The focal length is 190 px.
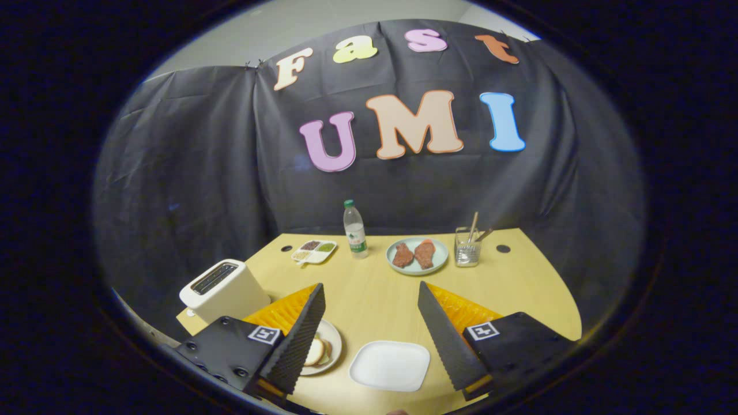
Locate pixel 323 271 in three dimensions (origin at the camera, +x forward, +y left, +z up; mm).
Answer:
(584, 167, -213)

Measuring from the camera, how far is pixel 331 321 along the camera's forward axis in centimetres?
37.4

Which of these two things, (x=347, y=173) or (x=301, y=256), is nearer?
(x=301, y=256)

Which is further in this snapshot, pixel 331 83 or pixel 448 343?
pixel 331 83

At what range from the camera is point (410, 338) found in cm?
31.1

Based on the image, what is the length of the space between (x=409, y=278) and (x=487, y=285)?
22.9 cm

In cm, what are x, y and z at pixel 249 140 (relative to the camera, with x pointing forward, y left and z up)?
(78.8, 67.7, 46.7)

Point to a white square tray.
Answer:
[390, 365]

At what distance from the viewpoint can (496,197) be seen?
64.6 cm

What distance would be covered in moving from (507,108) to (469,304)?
31.82 inches

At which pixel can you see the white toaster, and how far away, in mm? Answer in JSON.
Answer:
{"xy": [223, 290], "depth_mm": 279}

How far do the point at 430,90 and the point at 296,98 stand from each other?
61.5cm

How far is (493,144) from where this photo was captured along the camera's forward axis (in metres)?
0.56

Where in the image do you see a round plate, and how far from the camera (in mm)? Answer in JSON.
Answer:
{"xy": [336, 344], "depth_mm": 289}

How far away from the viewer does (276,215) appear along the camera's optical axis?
0.96 m

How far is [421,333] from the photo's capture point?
0.32 metres

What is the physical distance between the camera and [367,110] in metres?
0.65

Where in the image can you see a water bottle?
[354, 230]

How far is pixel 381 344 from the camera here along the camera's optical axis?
0.30m

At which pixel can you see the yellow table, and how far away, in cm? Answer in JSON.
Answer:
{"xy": [375, 288], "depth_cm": 48.7}

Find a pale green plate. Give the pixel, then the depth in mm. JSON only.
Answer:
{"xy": [441, 253], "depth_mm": 568}

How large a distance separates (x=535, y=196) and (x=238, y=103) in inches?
61.91

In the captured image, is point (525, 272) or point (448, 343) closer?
point (448, 343)
